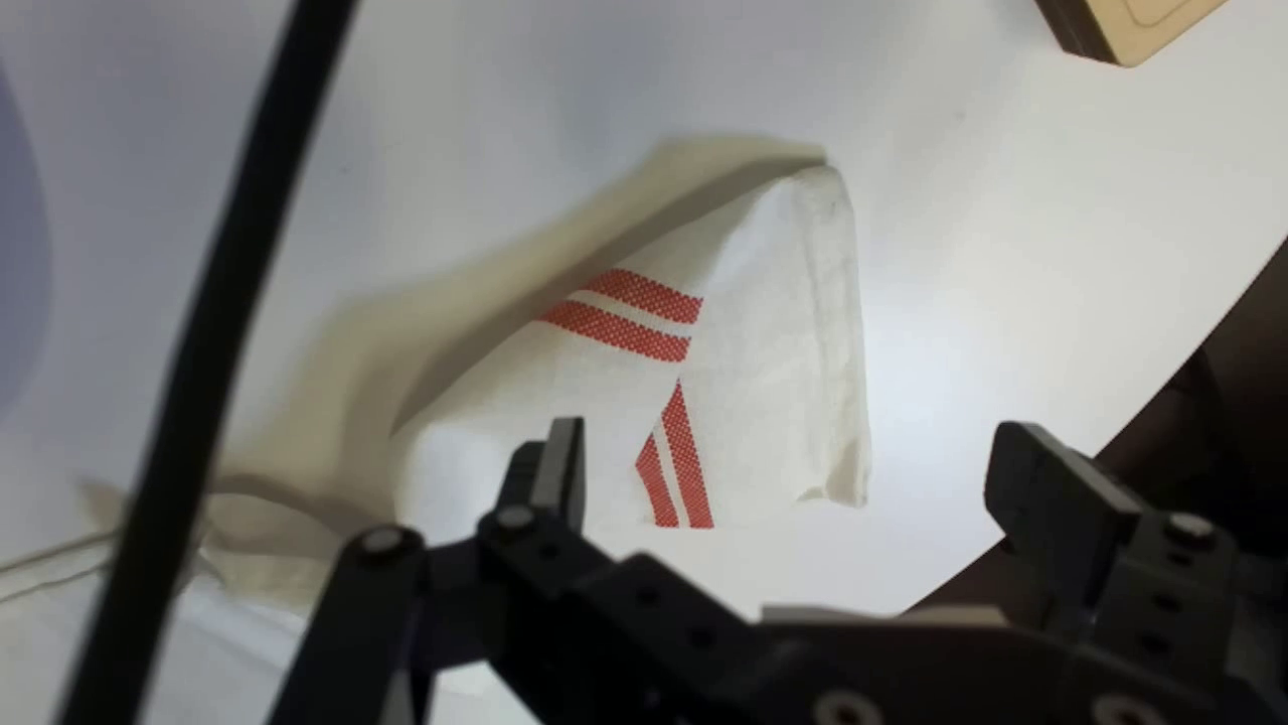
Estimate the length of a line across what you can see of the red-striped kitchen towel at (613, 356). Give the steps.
Physical size ≈ 14.1 cm
Edge pixels: (475, 365), (861, 341)
Apparent size = √((861 − 475)² + (365 − 341)²) = 387 px
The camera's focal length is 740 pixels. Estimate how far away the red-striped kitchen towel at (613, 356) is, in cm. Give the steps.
Distance from the camera = focal length × physical size ÷ apparent size = 740 × 14.1 ÷ 387 = 27.0 cm
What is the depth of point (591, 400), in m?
0.25
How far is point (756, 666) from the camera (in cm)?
7.8
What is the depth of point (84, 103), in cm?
21.5
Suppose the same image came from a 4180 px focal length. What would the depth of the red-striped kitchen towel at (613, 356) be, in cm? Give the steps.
Distance from the camera = focal length × physical size ÷ apparent size = 4180 × 14.1 ÷ 387 = 152.3 cm
